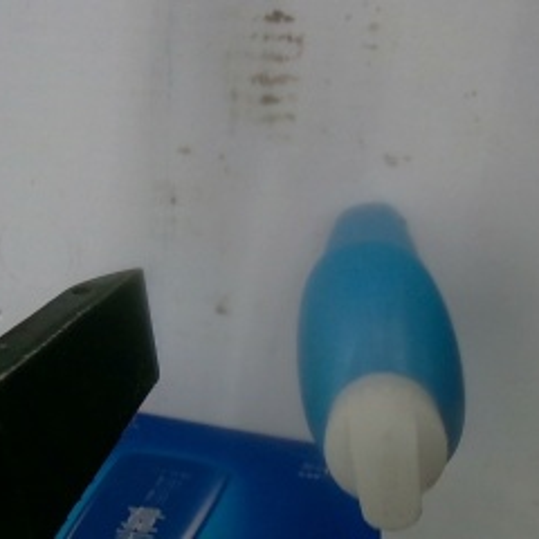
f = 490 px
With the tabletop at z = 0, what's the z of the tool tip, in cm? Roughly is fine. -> ~19 centimeters
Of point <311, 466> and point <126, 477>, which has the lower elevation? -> point <311, 466>
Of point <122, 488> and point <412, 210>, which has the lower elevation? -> point <412, 210>
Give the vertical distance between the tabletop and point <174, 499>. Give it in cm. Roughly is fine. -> ~8 centimeters
